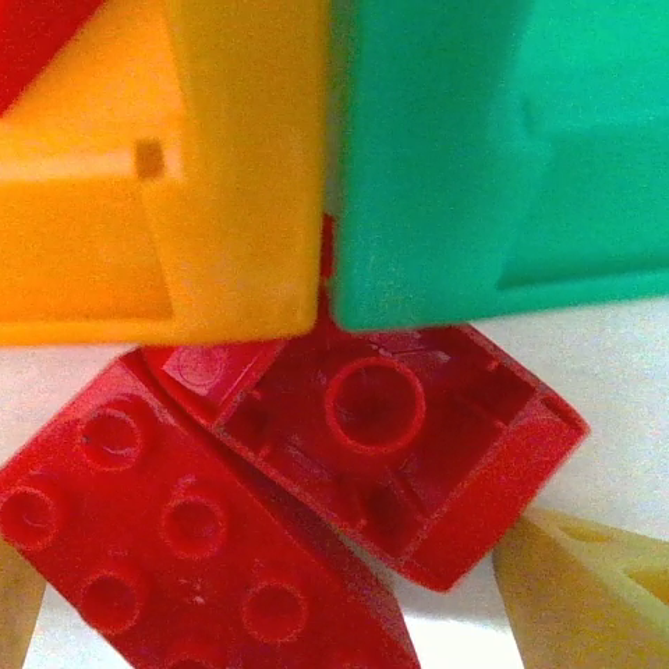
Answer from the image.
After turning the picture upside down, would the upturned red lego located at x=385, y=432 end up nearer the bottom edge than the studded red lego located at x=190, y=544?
yes

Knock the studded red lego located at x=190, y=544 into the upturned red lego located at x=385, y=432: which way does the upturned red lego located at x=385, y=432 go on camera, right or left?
right

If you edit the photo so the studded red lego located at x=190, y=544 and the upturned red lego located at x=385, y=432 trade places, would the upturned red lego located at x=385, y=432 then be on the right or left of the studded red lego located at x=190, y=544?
left

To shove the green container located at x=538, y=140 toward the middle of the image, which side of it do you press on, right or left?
right

